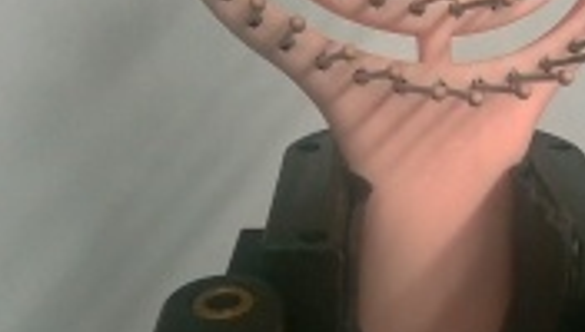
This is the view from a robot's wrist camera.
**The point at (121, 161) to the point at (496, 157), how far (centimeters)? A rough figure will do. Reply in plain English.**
16 cm

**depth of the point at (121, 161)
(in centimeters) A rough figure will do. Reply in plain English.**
That's 23 cm.

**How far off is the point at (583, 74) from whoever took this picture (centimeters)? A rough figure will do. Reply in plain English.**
The depth is 24 cm.

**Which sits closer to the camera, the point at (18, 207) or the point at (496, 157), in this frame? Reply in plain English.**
Should be the point at (496, 157).

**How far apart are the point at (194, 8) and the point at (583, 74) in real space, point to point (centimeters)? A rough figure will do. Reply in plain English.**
~13 cm

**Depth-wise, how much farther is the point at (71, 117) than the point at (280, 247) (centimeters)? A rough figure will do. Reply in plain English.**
It's 15 cm farther away.

